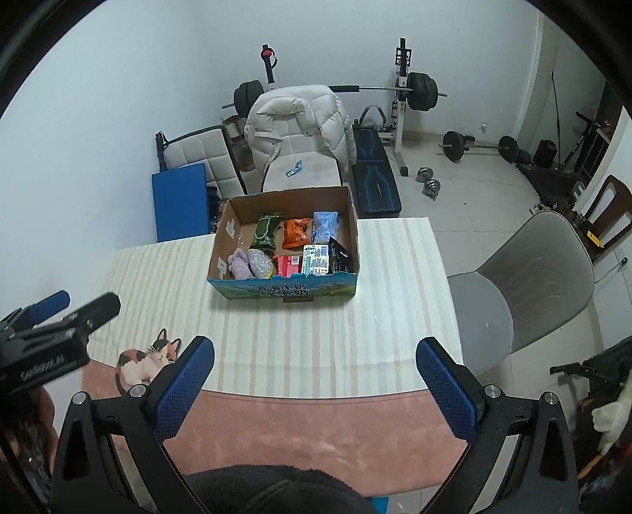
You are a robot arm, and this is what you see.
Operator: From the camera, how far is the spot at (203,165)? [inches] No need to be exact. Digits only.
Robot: 40
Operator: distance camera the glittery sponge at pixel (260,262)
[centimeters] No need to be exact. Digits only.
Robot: 58
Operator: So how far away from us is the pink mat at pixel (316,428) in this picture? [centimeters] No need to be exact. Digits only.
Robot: 42
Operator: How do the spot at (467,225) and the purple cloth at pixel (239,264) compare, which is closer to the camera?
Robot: purple cloth at pixel (239,264)
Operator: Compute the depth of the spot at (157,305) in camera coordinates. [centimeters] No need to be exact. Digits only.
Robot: 60
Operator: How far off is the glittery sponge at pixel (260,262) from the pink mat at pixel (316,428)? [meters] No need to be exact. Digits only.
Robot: 0.40
